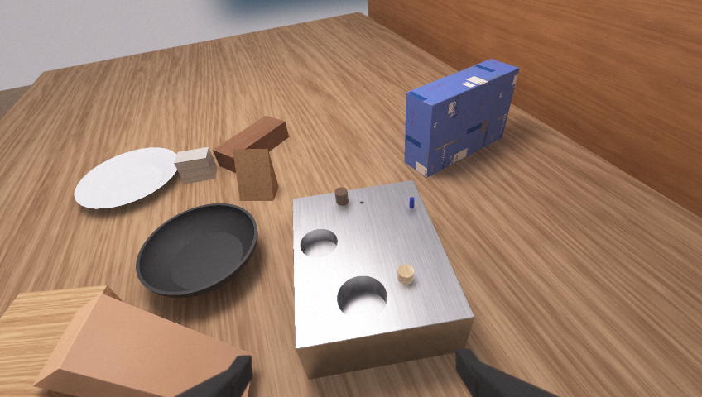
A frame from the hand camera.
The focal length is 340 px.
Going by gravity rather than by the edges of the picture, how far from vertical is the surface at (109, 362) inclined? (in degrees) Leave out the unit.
34
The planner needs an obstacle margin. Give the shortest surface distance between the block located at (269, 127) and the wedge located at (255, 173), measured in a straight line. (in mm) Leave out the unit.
46
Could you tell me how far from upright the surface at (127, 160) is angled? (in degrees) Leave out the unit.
63
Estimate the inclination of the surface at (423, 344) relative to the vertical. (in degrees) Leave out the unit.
0
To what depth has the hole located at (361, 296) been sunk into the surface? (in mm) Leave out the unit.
28
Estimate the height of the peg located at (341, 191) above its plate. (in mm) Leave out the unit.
18
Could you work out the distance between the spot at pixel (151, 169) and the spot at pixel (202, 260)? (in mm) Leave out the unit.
301
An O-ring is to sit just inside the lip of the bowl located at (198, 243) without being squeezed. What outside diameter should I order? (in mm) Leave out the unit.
151
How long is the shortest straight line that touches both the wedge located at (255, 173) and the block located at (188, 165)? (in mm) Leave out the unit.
74
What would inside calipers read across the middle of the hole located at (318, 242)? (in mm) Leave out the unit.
45
